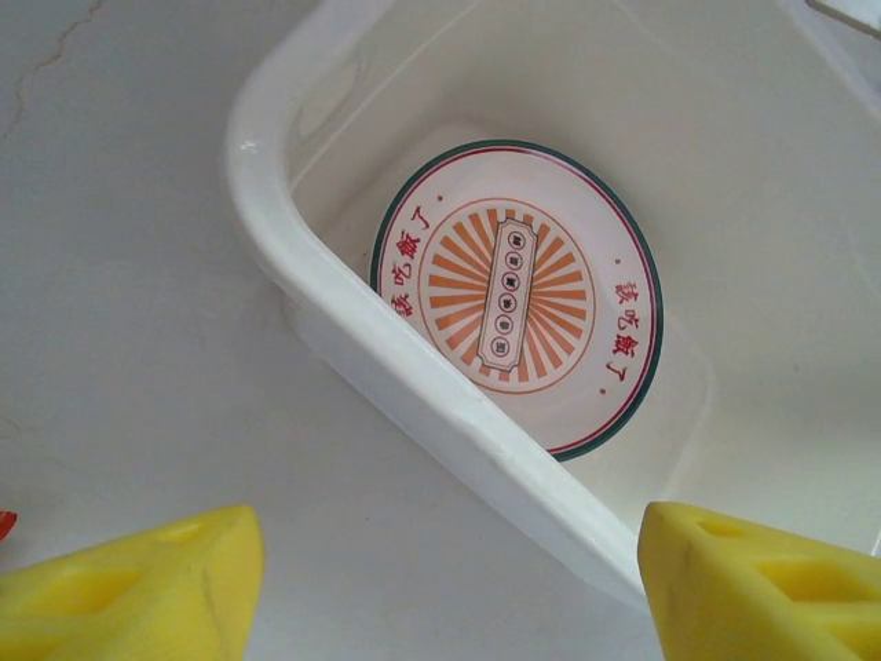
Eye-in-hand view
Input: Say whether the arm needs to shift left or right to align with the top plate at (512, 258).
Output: right
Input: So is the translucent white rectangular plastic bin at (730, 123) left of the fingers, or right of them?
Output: right
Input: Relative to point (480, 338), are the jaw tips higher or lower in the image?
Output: lower
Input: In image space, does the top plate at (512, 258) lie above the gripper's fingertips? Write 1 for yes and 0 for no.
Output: 1
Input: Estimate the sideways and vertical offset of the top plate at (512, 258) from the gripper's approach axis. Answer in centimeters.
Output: 3.7 cm to the right, then 2.4 cm down
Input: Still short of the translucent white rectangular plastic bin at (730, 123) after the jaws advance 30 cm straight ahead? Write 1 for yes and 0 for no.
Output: 0
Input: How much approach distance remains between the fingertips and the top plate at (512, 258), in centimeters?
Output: 22.5 cm
